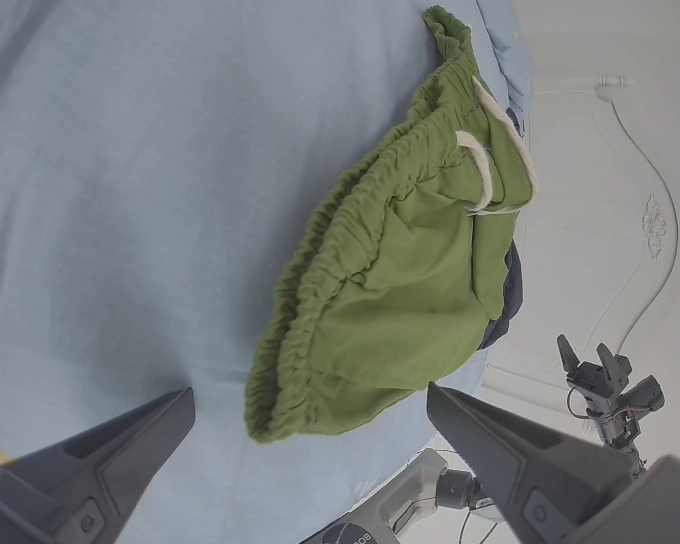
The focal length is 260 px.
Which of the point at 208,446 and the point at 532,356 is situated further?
the point at 532,356

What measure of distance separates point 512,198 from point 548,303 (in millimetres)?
851

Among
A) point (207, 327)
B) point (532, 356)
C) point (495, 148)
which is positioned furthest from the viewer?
point (532, 356)

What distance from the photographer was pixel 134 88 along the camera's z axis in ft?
0.17

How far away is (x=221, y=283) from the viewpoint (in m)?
0.09

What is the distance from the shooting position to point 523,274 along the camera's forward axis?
2.757 ft

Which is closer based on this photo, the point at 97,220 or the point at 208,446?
the point at 97,220

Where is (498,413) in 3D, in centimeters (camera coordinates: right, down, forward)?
(5.0, 4.4, 6.8)

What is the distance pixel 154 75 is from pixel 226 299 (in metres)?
0.08

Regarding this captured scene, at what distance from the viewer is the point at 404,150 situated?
4.26 inches

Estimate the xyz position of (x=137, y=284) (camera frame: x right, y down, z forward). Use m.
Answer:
(-0.062, 0.004, 0.065)

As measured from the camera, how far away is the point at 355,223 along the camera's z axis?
9.5cm

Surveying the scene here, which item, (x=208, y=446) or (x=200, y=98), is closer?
(x=200, y=98)

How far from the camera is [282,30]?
0.266 ft

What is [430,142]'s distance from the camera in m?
0.12

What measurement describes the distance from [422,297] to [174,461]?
0.489 ft

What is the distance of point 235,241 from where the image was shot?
0.09m

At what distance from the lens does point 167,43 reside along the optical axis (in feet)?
0.17

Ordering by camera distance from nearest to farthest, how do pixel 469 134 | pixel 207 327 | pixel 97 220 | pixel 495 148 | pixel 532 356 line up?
pixel 97 220
pixel 207 327
pixel 469 134
pixel 495 148
pixel 532 356

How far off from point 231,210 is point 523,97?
0.94 metres

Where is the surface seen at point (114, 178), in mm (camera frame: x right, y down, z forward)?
(-64, -27, 54)

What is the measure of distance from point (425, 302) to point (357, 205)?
83 mm

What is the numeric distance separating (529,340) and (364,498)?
32.00 inches
